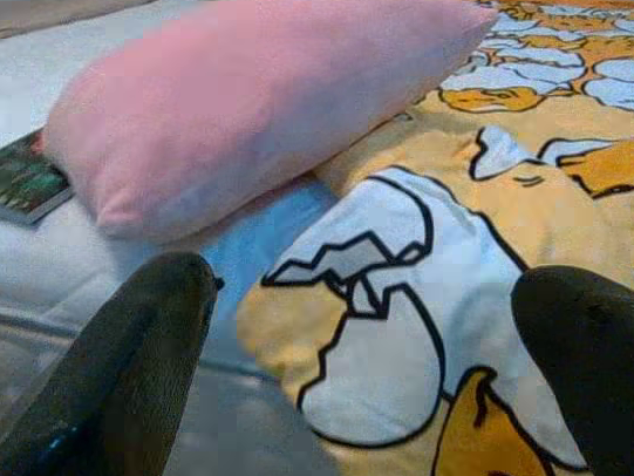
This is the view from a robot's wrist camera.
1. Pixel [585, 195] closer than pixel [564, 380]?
Nope.
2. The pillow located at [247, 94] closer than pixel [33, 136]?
Yep.
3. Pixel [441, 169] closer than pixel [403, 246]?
Nope.
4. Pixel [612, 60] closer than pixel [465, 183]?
Nope.
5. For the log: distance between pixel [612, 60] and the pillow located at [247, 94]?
About 67.4 centimeters.
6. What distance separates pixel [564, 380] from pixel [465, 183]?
About 28.0 centimeters.
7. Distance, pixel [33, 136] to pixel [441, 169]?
About 45.2 centimeters.
